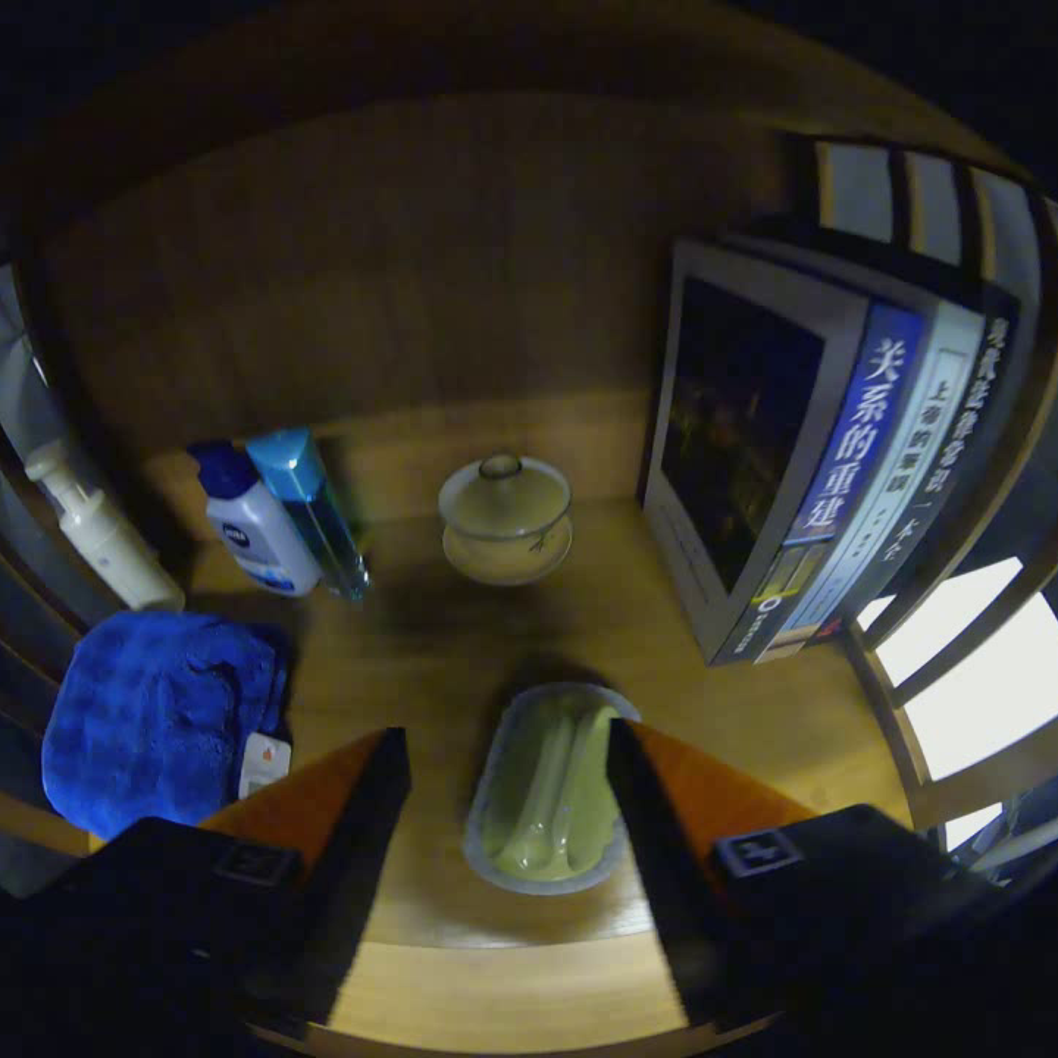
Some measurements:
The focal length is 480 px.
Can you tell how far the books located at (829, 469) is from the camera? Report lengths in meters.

Approximately 0.150 m.

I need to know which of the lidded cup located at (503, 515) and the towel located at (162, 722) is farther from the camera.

The lidded cup.

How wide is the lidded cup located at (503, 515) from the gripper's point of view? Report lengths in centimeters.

Approximately 8.0 cm.

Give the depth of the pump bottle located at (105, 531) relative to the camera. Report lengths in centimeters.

Approximately 25.1 cm.

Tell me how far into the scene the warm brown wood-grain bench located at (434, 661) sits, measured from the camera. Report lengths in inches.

Approximately 11.6 in.

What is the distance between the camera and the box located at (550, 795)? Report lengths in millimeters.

Approximately 178 mm.

